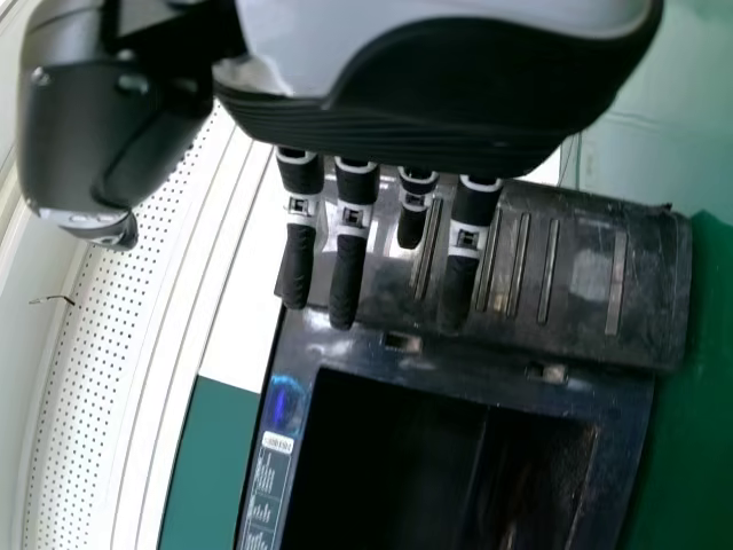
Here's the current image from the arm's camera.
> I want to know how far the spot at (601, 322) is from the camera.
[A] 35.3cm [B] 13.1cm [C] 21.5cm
[C] 21.5cm
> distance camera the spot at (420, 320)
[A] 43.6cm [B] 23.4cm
[B] 23.4cm
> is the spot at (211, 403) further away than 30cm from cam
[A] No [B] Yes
[B] Yes
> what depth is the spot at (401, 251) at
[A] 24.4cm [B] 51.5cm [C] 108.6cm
[A] 24.4cm
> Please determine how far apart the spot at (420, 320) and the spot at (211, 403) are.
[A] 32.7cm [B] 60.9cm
[B] 60.9cm
